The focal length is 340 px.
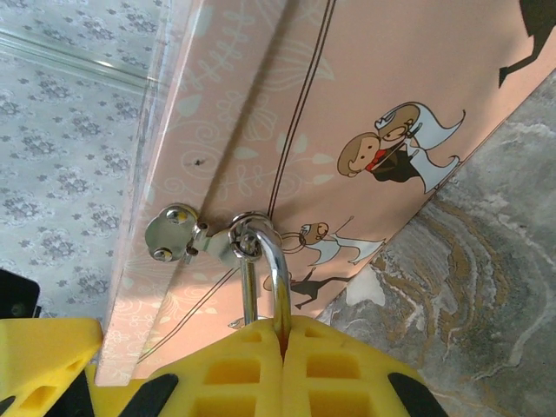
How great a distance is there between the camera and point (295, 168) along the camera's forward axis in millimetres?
90

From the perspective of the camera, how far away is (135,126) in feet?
2.251

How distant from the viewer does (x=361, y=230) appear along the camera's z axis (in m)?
0.115

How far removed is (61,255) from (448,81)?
650mm

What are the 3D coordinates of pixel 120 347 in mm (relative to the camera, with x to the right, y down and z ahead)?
(-61, 53, 130)

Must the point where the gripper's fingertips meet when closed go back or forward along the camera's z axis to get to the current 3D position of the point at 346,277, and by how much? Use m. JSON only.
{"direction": "forward", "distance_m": 0.041}

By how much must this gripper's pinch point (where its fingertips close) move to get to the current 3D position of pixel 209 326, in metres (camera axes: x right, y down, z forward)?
(-0.030, 0.013, 0.048)

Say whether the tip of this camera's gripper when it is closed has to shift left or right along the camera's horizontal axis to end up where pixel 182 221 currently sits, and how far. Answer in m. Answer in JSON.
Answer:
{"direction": "left", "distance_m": 0.026}

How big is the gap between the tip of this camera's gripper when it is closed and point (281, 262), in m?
0.022

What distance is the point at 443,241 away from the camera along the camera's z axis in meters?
0.103

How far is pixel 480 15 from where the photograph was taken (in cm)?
7.2

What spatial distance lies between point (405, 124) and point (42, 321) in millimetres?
163

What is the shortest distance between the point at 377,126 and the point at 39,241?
64.4 centimetres

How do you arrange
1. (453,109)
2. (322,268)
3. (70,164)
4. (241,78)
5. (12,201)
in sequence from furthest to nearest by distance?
(70,164)
(12,201)
(322,268)
(453,109)
(241,78)

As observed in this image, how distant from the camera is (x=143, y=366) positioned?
5.84 inches

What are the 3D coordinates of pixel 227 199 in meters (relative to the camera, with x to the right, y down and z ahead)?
(-0.014, -0.003, 0.091)

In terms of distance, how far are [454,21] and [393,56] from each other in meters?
0.014

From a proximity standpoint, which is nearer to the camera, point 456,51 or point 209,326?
point 456,51

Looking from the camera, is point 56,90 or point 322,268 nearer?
point 322,268

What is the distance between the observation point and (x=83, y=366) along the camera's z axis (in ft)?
0.475

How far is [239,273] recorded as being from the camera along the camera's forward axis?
118 millimetres

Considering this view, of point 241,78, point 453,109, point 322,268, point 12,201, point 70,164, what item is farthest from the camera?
point 70,164

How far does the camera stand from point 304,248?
114mm

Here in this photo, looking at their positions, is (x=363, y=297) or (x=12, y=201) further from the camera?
(x=12, y=201)

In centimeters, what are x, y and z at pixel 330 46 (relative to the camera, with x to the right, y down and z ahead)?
(1.1, -3.3, 7.0)
